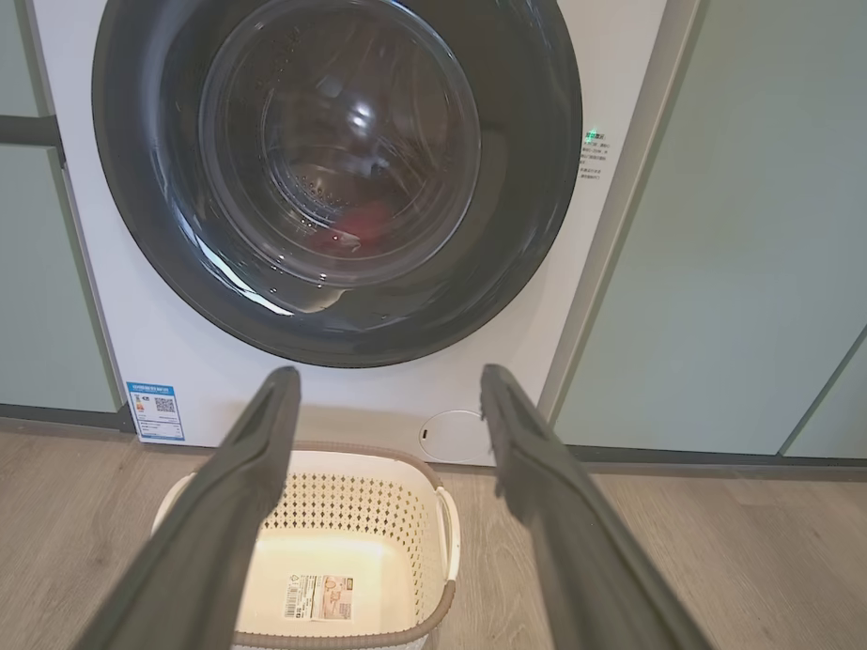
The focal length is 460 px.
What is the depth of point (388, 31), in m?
0.44
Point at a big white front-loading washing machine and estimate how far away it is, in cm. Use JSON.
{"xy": [342, 156], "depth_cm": 51.3}
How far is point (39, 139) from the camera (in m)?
0.49
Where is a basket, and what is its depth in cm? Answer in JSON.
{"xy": [358, 538], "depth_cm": 63.4}
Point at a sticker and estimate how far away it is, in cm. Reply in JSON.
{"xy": [154, 400], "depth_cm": 68.1}
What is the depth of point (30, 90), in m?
0.46
